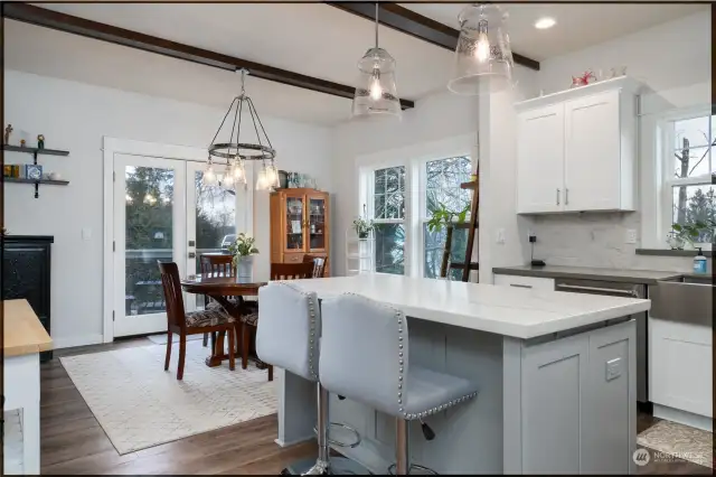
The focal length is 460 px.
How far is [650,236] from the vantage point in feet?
11.2

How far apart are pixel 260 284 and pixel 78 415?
4.83 ft

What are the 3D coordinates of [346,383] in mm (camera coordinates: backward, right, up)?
(-1568, -40, -490)

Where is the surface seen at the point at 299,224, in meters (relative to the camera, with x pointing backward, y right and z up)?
(-5.95, -0.75, 0.18)

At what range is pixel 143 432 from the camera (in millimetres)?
2549

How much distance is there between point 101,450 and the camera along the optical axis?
234 cm

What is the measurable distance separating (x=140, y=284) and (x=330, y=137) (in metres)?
3.19

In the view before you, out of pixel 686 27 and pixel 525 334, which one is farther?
pixel 686 27

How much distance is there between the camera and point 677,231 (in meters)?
3.29

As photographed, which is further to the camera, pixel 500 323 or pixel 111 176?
pixel 111 176

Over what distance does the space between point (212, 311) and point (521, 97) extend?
10.5ft

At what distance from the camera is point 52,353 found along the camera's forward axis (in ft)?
13.7

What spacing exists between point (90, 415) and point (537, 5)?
3753 mm

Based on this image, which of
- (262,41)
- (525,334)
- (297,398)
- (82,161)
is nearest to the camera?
(525,334)

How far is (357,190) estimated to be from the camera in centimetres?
614

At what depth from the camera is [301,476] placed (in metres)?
1.89

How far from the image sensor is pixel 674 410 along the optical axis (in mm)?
2727

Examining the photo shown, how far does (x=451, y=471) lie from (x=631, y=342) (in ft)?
2.76

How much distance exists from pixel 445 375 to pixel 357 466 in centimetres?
69

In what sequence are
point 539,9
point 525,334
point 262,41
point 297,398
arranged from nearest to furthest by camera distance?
point 525,334 → point 297,398 → point 539,9 → point 262,41

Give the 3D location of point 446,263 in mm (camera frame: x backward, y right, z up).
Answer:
(-4473, 858, -243)

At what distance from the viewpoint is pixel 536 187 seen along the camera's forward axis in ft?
12.5
